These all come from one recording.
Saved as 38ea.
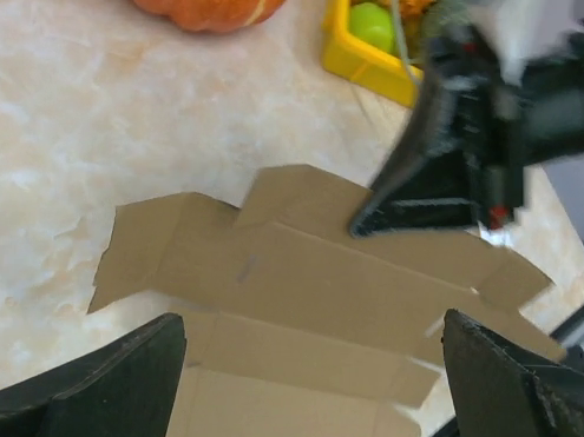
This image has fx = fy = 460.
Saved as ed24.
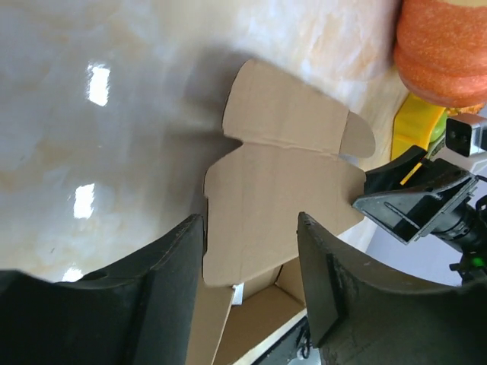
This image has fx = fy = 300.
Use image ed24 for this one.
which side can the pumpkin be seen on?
right
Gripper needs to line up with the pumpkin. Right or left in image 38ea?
left
